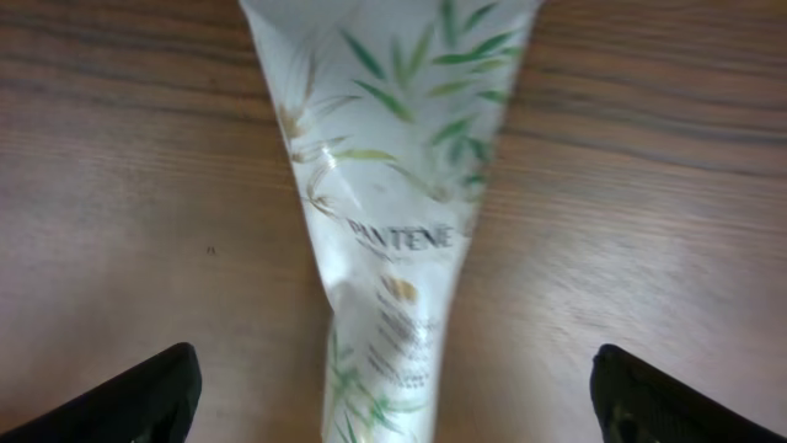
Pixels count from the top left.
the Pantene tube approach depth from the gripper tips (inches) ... 2.0
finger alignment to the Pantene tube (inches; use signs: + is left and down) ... (0.0, -2.5)
